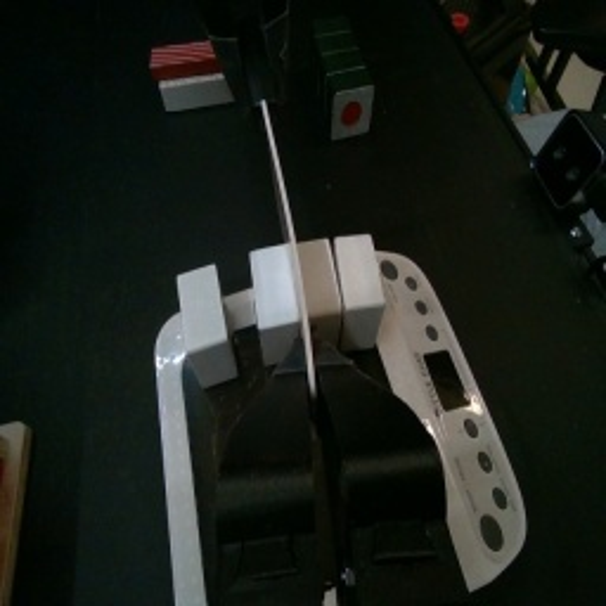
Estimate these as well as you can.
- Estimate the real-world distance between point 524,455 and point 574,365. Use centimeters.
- 5.9cm
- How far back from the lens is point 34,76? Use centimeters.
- 32.4cm
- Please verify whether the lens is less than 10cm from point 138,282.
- no
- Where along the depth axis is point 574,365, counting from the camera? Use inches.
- 8.9in
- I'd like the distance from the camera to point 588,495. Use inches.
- 7.7in
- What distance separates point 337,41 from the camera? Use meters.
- 0.287m
